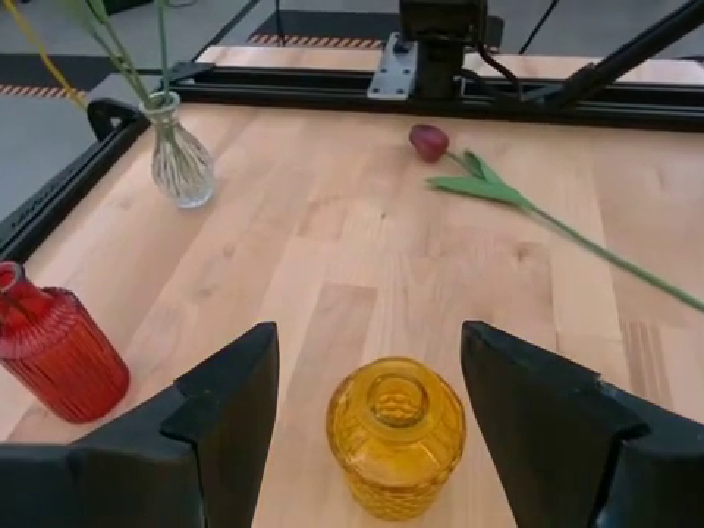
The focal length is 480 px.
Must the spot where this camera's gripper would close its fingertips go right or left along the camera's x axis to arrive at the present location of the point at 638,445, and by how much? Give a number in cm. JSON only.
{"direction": "right", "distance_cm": 3.1}

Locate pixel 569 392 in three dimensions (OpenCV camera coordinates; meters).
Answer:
(0.032, 0.019, 0.072)

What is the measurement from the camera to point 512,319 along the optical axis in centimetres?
38.2

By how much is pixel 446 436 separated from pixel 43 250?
1.435 ft

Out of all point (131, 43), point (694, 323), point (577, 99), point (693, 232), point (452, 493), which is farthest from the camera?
point (131, 43)

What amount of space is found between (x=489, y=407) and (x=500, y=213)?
15.75 inches

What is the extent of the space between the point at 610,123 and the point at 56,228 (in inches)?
24.59

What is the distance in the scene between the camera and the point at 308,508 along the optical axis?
28.9 cm

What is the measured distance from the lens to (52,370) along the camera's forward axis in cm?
28.4

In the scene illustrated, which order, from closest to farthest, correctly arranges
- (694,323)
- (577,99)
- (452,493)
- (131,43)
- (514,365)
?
(514,365), (452,493), (694,323), (577,99), (131,43)

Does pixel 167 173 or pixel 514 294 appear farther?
pixel 167 173

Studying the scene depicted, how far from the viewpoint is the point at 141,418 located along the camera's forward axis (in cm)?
6.2

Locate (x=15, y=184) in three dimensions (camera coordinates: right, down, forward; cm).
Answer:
(-152.2, -36.2, 205.2)

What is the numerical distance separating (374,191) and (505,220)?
0.133 meters

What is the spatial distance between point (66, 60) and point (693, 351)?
3.594 m

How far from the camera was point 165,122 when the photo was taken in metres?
0.433

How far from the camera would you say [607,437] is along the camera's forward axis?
61 mm

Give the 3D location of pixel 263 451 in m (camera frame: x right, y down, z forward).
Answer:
(-0.017, 0.036, 0.090)

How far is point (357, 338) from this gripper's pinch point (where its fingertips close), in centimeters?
26.8

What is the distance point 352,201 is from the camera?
492 millimetres

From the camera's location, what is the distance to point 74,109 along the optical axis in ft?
8.307

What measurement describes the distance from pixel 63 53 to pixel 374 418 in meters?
3.696

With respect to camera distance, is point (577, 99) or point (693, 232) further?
point (577, 99)

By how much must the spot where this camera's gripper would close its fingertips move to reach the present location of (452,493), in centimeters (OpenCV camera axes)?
(5.8, 12.1, 18.3)

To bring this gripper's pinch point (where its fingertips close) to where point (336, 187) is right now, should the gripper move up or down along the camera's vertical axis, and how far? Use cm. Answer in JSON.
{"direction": "up", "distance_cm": 10.2}

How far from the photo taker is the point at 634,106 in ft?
1.842

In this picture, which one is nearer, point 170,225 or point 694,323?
point 694,323
